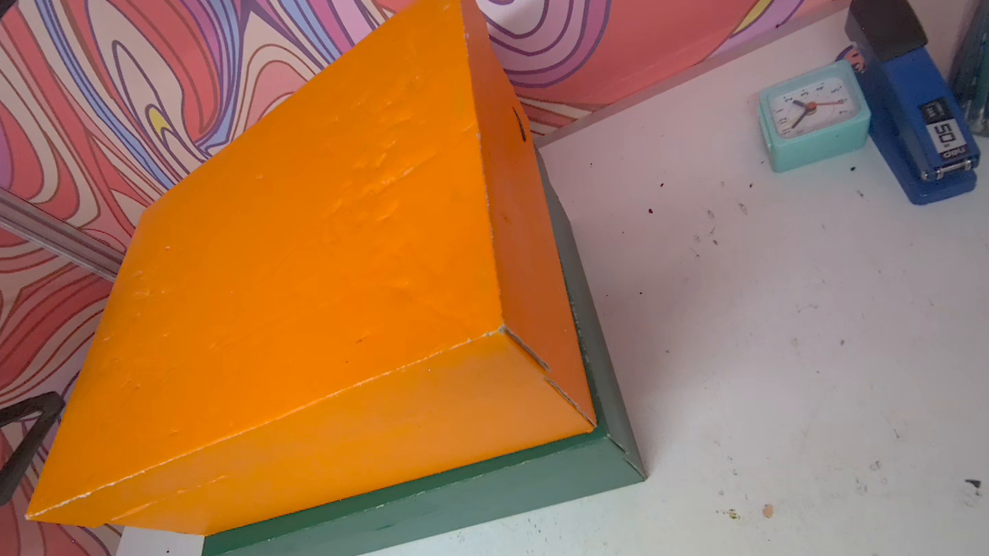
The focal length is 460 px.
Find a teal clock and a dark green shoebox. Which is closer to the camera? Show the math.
Teal clock: pixel (814, 113), depth: about 36.0 cm
Dark green shoebox: pixel (577, 467), depth: about 28.4 cm
Compare the depths: 28.4 < 36.0
Closer: dark green shoebox
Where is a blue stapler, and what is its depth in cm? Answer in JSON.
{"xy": [924, 139], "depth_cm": 30.5}
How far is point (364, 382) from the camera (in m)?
0.187
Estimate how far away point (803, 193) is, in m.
0.366
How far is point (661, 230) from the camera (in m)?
0.416
